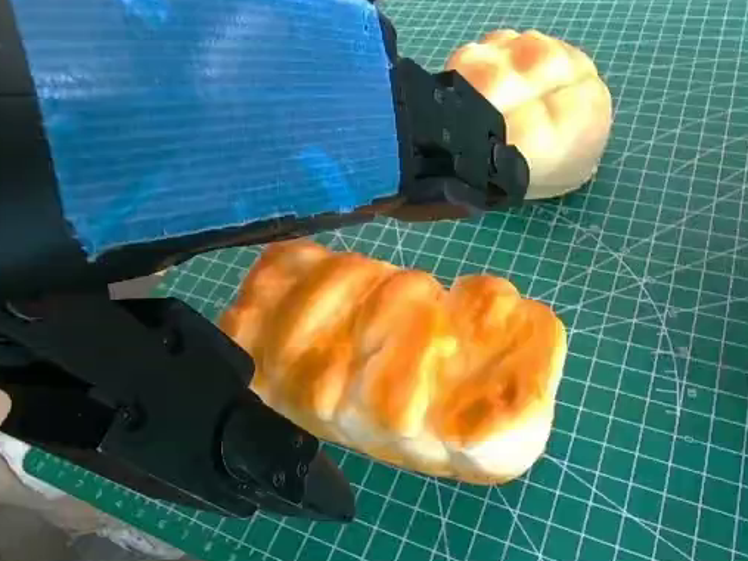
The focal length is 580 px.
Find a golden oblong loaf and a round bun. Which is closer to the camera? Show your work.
Golden oblong loaf: at (403, 365), depth ≈ 16.0 cm
Round bun: at (543, 101), depth ≈ 22.0 cm
Depths: 16.0 < 22.0
Answer: golden oblong loaf
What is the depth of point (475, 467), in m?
0.156
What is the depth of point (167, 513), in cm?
18.8
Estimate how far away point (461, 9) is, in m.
0.345
